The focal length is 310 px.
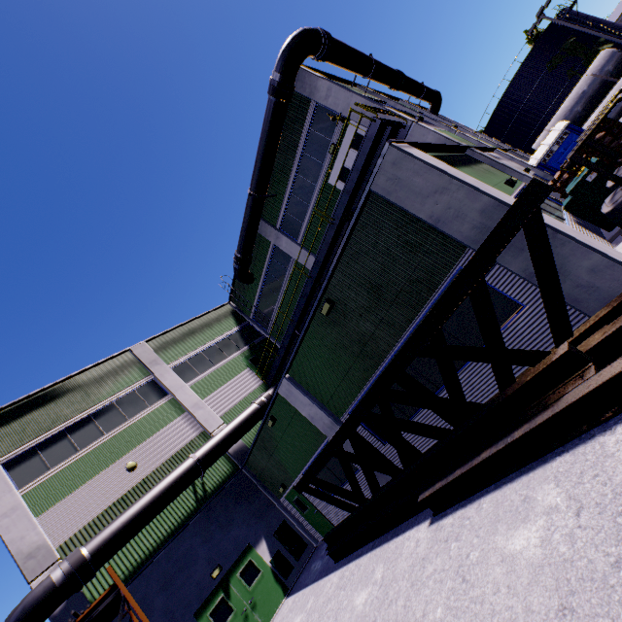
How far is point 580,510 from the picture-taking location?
3348 millimetres

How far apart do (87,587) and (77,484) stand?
390 cm

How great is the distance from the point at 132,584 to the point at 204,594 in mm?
2763

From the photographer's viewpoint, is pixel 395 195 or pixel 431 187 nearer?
pixel 431 187

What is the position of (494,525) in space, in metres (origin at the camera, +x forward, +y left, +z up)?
(4.44, -2.62, -3.06)

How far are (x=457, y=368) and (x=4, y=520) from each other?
17.3 meters

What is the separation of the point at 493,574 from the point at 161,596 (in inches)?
543

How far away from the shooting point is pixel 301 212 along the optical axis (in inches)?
712

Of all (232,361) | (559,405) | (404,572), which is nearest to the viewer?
(559,405)

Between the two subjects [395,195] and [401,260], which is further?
[401,260]

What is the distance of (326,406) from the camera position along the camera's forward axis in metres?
10.8

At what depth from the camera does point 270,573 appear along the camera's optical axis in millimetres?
13500

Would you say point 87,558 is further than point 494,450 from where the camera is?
Yes

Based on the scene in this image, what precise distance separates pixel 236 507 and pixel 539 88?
57004 mm

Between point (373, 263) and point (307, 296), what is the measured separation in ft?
26.7

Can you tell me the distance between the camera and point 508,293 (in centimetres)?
627

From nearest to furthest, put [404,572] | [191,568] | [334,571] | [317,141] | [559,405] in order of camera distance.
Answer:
[559,405], [404,572], [334,571], [191,568], [317,141]

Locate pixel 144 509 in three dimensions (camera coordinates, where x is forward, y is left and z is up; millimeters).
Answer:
(12602, 6754, -8053)

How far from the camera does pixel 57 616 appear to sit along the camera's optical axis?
35.1 ft

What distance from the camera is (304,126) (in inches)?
626

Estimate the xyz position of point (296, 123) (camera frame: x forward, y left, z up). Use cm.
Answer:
(1606, 73, 966)

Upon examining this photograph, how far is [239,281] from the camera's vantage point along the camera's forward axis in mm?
21734

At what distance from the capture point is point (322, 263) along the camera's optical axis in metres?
14.5
